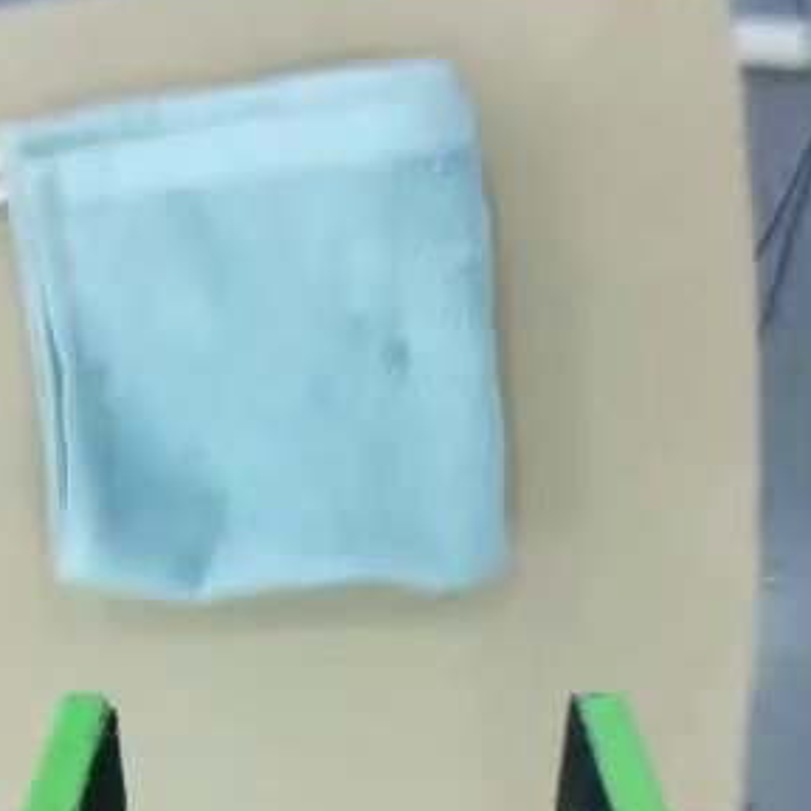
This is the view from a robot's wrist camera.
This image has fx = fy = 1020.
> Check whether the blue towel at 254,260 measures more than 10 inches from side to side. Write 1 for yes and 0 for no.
0
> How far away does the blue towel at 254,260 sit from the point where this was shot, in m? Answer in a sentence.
From the lens, the blue towel at 254,260 is about 0.348 metres away.
